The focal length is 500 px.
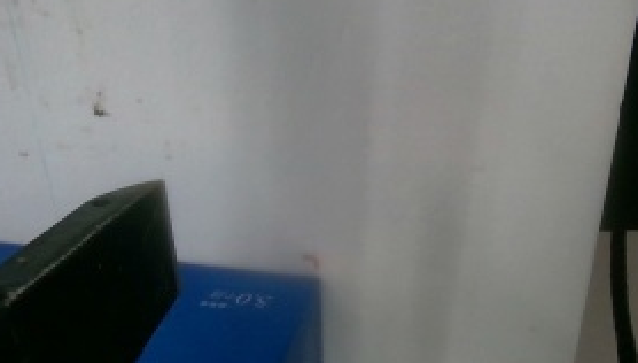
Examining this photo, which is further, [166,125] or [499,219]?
[166,125]

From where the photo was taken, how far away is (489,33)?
0.211m

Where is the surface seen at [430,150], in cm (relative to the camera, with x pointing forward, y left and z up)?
(23.6, -5.4, 1.5)

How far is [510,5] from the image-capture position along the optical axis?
0.206m

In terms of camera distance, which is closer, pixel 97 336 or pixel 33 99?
pixel 97 336

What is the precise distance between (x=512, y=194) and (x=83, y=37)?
0.740 ft

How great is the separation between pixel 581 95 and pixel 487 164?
0.051 metres

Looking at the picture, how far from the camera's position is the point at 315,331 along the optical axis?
269mm

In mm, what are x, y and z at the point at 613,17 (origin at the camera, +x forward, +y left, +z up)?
(197, -124, 69)

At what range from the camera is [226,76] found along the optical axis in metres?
0.248

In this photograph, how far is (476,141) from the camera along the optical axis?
0.229 meters

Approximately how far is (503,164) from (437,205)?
0.038 metres

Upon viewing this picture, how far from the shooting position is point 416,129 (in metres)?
0.234

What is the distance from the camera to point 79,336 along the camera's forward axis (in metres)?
0.073

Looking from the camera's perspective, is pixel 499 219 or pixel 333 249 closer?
pixel 499 219

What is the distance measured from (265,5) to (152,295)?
173 mm

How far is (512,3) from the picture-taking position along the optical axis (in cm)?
20.5

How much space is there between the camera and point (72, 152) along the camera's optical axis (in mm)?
285

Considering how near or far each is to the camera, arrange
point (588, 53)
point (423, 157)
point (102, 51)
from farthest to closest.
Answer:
1. point (102, 51)
2. point (423, 157)
3. point (588, 53)

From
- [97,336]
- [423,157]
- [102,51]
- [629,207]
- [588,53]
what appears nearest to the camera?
[97,336]

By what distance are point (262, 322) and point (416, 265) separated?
8.3 cm

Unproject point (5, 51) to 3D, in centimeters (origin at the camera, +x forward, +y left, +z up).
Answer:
(27.4, 16.1, 6.7)

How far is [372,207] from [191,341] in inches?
4.12
